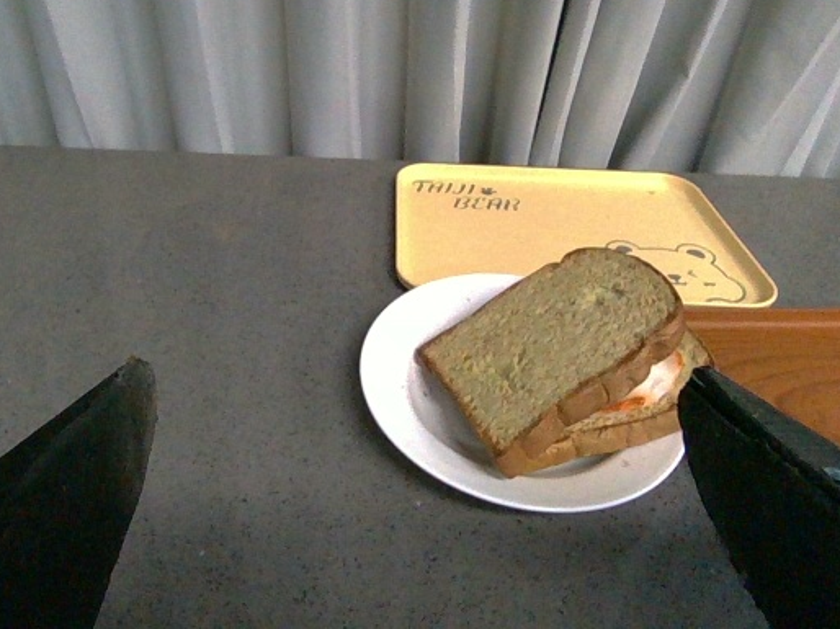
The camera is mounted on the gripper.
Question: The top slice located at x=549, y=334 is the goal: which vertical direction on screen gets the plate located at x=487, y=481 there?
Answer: Up.

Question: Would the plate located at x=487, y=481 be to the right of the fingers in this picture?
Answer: Yep.

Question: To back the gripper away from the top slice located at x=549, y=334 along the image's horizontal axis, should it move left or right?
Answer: Left.

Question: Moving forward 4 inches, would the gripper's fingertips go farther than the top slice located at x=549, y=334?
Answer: Nope.

